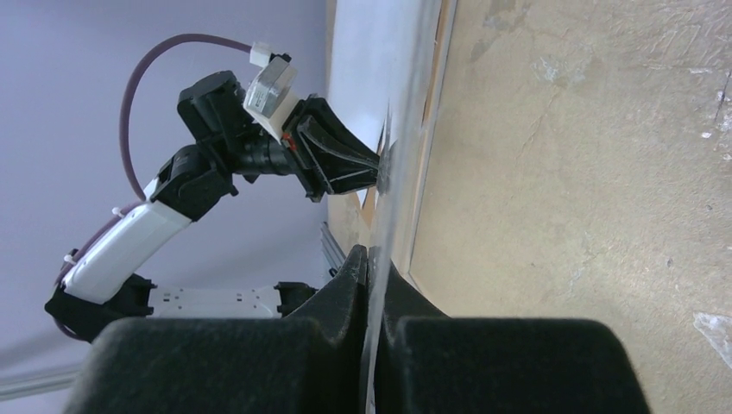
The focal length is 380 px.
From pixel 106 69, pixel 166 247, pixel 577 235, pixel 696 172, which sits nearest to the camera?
pixel 696 172

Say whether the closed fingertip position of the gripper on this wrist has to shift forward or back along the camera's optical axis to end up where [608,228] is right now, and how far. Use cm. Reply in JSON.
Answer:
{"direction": "forward", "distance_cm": 5.7}

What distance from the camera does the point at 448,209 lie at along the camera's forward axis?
0.369m

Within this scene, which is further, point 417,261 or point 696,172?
point 417,261

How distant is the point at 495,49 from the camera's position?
0.281 m

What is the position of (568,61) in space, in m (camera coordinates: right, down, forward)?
(0.116, -0.090, 0.221)

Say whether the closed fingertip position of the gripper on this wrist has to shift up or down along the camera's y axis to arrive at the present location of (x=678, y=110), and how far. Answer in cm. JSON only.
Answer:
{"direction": "up", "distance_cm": 6.2}

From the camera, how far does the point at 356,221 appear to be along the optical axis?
0.664 meters

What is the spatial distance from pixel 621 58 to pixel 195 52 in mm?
761

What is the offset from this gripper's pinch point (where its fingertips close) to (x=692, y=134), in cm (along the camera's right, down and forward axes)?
(14.3, -5.0, 1.5)

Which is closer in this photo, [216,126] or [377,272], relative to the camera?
[377,272]

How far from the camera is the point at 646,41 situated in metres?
0.178

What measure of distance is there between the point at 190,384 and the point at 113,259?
20.64 inches

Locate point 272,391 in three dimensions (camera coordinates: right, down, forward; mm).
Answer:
(-8, 14, 30)

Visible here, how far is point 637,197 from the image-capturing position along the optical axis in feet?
0.624

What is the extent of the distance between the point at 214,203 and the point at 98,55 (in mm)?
488

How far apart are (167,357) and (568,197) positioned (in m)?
0.244

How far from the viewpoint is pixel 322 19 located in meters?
0.786

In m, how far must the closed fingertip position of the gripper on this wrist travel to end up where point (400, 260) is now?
0.337

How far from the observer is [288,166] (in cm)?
41.4

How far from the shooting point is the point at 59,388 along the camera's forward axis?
84.4cm

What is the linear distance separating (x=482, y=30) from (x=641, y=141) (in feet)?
0.521

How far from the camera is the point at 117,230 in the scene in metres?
0.443

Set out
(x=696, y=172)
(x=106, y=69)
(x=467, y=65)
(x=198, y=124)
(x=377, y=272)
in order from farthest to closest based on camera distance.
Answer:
(x=106, y=69), (x=198, y=124), (x=467, y=65), (x=696, y=172), (x=377, y=272)

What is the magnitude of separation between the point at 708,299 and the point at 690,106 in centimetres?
8.6

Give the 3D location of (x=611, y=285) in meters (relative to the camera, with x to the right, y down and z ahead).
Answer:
(0.134, 0.040, 0.209)
